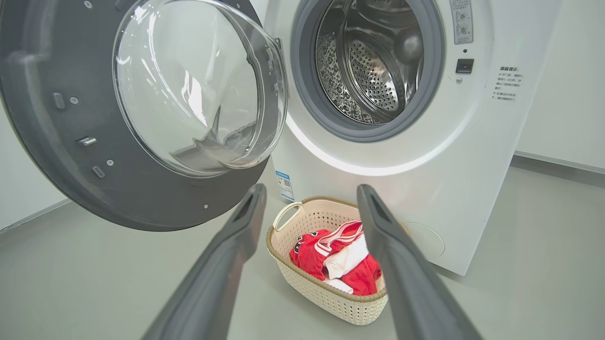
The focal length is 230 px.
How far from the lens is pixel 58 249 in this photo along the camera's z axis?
81.0cm

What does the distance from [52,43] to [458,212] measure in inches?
24.92

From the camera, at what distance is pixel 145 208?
0.304 m

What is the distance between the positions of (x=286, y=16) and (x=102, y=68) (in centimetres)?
36.6

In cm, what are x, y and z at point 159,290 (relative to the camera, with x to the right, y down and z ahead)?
(-38.3, 27.3, 61.4)

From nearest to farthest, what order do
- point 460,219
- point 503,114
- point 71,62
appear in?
1. point 71,62
2. point 503,114
3. point 460,219

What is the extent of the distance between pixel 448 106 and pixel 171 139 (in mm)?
445

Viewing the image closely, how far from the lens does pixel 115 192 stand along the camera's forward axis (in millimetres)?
272

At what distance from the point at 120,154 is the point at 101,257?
0.704m

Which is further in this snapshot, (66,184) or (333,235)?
(333,235)

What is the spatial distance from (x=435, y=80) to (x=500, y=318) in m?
0.489

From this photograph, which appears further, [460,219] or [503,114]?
[460,219]

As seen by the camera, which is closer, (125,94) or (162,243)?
(125,94)

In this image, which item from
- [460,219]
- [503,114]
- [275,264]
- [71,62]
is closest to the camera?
[71,62]

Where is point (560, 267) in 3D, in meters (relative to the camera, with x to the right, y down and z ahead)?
(0.618, 0.187, 0.520)

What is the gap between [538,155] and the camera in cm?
81.2

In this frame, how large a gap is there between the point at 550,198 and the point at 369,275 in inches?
28.63

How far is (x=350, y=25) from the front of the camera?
2.165 ft

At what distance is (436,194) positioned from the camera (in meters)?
0.470

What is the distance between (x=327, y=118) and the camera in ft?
1.735

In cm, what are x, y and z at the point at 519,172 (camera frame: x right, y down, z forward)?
(82.4, -6.4, 85.1)

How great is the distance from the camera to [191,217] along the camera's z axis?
37.1 centimetres

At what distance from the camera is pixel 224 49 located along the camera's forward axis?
0.351 meters
